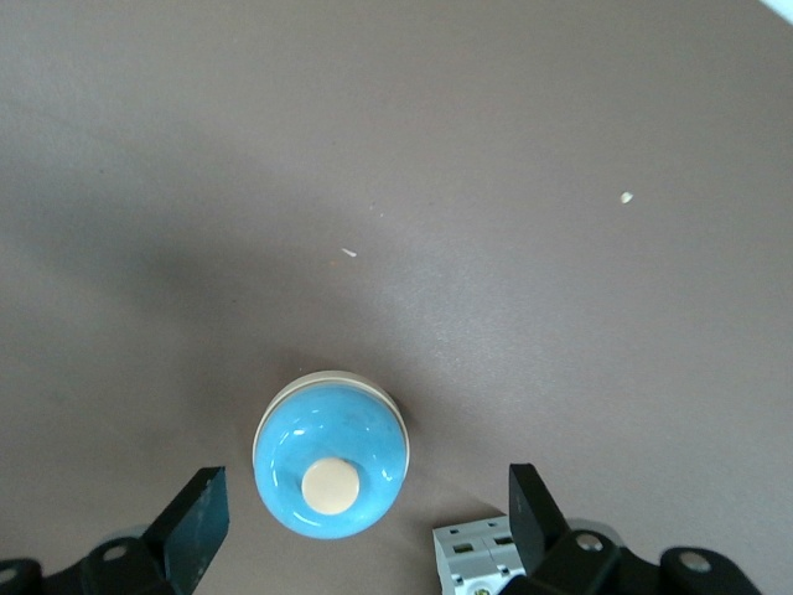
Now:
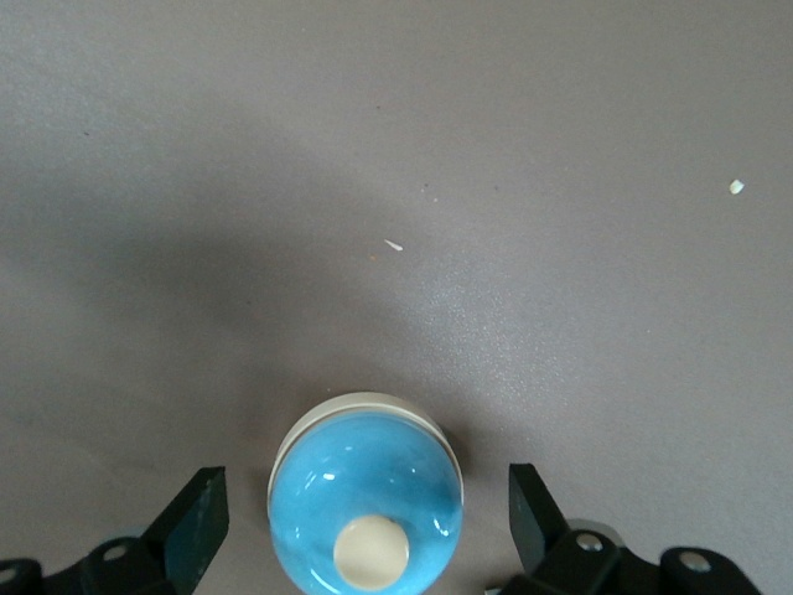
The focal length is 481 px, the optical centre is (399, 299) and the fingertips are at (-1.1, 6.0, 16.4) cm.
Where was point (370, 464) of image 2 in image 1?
[330, 421]
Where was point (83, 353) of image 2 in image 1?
[103, 345]
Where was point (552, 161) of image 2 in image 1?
[475, 181]
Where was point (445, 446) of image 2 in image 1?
[392, 410]
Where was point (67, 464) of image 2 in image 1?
[94, 433]
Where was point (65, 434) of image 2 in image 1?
[90, 410]
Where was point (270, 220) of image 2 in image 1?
[250, 235]
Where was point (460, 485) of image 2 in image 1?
[405, 441]
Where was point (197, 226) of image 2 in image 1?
[191, 241]
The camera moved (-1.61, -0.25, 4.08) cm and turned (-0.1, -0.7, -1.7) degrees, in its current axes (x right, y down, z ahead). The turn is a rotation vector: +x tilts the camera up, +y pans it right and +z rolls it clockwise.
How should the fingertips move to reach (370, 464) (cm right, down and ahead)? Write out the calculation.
Match in image 1: (330, 421)
Lens distortion: small
With the camera's turn undone = (330, 421) rotated by (0.1, 0.7, 1.7) degrees = (332, 418)
Shift in y = 418 - 464 = -46 px
Pixels from centre = 418 - 299 = 119 px
Depth = (focal length * move down - pixels from centre * move ahead) / shift = (481 * (-0.25) - 119 * 4.08) / (-46) = (-120.25 - 485.52) / (-46) = -605.77 / (-46) = 13.2 cm
Right of the camera = (x - centre x) * depth / focal length = (370 - 399) * 13.2 / 481 = -0.8 cm
Down from the camera = (y - centre y) * depth / focal length = (464 - 299) * 13.2 / 481 = 4.5 cm
Offset = (right, down, depth) - fingertips = (-0.8, 4.5, 13.2) - (-1.1, 6.0, 16.4) = (0.3, -1.5, -3.2) cm
Is that point where the fingertips would close? maybe
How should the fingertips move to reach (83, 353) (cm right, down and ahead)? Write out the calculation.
Match in image 1: (103, 345)
Lens distortion: small
With the camera's turn undone = (103, 345) rotated by (0.1, 0.7, 1.7) degrees = (110, 335)
Shift in x = 110 - 83 = 27 px
Pixels from centre = 110 - 399 = -289 px
Depth = (focal length * move right - pixels from centre * move ahead) / shift = (481 * (-1.61) - (-289) * 4.08) / 27 = (-774.41 - (-1179.12)) / 27 = 404.71 / 27 = 15.0 cm
Right of the camera = (x - centre x) * depth / focal length = (83 - 399) * 15.0 / 481 = -9.9 cm
Down from the camera = (y - centre y) * depth / focal length = (353 - 299) * 15.0 / 481 = 1.7 cm
Offset = (right, down, depth) - fingertips = (-9.9, 1.7, 15.0) - (-1.1, 6.0, 16.4) = (-8.8, -4.3, -1.4) cm
Is that point where the fingertips would close? no
